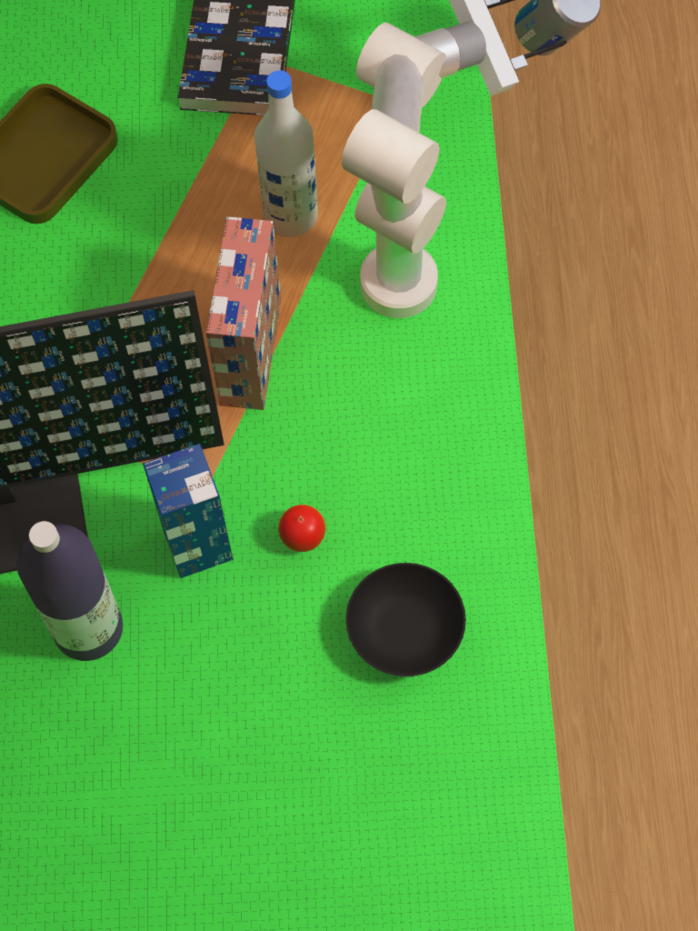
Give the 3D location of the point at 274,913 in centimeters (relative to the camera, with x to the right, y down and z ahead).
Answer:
(-8.6, 51.9, 197.5)

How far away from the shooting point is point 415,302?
226.6cm

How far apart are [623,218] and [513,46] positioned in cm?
45.6

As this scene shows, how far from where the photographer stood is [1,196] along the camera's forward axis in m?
2.357

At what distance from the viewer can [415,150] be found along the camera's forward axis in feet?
6.421

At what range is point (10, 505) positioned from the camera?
218.1 cm

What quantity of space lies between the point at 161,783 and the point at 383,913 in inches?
12.07

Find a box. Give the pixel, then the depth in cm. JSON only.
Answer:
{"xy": [189, 510], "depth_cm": 197.3}

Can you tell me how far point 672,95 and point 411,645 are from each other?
1.726 meters

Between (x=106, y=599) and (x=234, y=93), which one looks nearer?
(x=106, y=599)

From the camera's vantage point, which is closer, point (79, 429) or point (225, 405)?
point (79, 429)

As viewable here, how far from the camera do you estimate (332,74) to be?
246.1cm

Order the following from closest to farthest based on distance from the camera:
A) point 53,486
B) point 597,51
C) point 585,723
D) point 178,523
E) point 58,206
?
point 178,523
point 53,486
point 58,206
point 585,723
point 597,51

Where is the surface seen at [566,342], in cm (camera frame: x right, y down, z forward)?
(40.8, -23.1, 318.9)

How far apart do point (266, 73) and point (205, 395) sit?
64.1 centimetres

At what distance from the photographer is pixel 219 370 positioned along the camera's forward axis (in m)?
2.150

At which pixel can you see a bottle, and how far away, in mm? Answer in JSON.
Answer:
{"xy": [285, 162], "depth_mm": 2185}

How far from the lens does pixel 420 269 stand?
2251 mm

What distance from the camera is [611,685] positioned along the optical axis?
9.565 feet
